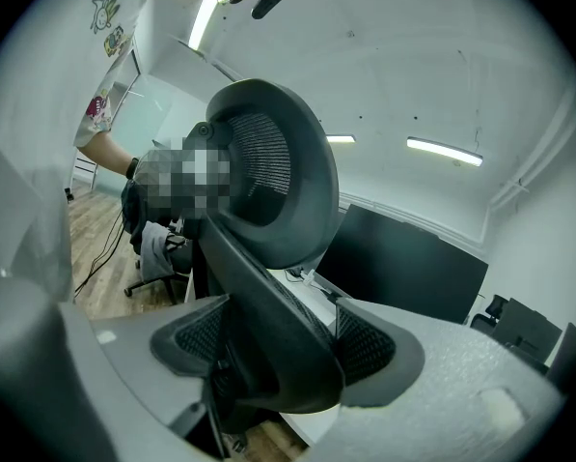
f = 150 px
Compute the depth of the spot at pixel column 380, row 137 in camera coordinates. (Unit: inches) 89 inches
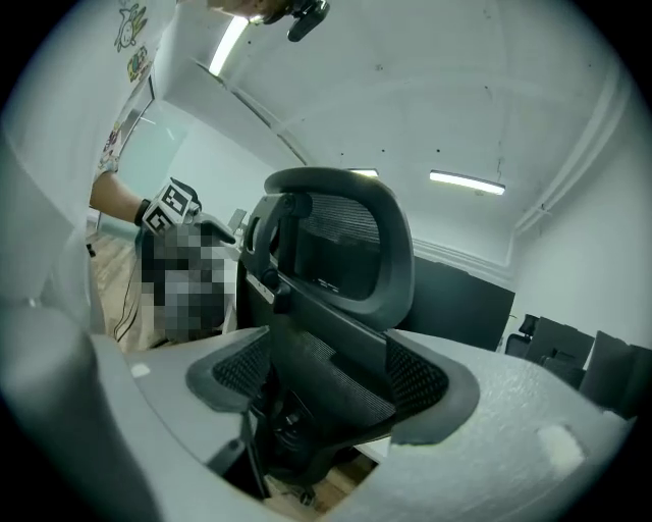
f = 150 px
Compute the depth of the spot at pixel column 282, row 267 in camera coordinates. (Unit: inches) 9 inches
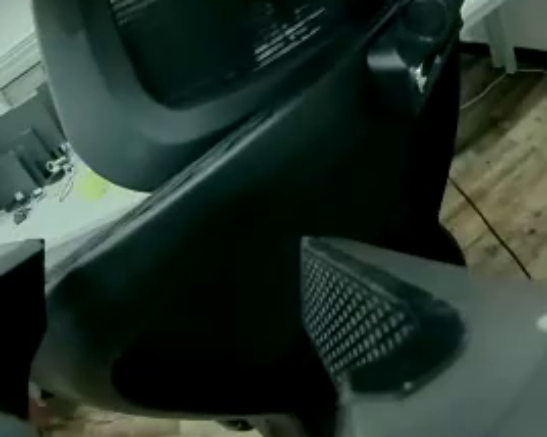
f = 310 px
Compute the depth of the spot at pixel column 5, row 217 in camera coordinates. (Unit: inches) 43 inches
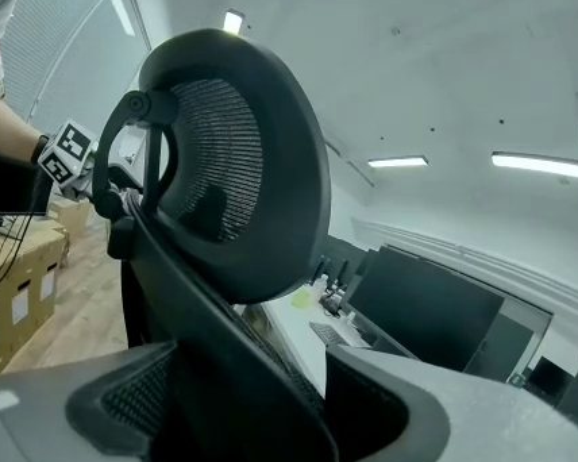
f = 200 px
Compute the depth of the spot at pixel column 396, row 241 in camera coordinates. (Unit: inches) 150 inches
